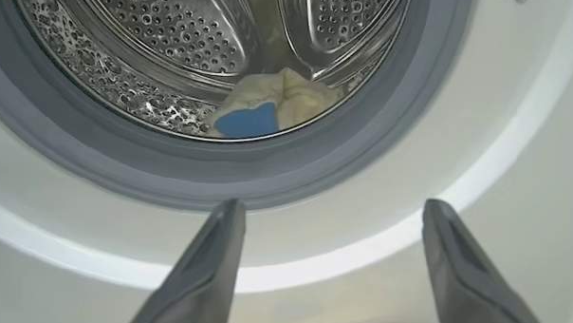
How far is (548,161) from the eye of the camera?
1.085 ft

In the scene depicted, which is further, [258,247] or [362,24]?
[362,24]

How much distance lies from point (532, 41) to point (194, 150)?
0.855 feet

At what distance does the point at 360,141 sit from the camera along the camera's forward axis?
13.13 inches

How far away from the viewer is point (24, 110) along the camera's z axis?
323 millimetres

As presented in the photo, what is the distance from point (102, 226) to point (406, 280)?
255mm

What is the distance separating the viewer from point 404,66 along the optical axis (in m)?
0.30

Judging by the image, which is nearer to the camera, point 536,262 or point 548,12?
point 548,12

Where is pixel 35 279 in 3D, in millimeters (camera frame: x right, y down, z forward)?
(-197, 93, 391)

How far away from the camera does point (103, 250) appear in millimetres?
390

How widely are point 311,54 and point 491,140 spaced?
14.84 inches

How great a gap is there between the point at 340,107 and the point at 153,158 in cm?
14.7

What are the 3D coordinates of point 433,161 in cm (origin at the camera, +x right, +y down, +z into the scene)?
(11.2, 0.1, 34.7)

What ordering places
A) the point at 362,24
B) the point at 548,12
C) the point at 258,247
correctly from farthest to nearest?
the point at 362,24 > the point at 258,247 > the point at 548,12

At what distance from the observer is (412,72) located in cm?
29.8

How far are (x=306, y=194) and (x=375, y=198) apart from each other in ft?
0.18

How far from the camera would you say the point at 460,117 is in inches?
12.72

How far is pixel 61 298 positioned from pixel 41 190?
0.10 metres

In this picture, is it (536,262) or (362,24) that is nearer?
(536,262)

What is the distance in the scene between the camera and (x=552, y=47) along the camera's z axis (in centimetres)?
28.1

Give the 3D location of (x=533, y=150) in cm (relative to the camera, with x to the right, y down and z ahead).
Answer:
(18.0, -0.8, 32.3)

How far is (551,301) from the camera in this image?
18.01 inches

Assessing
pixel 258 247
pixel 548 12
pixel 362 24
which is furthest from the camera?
pixel 362 24
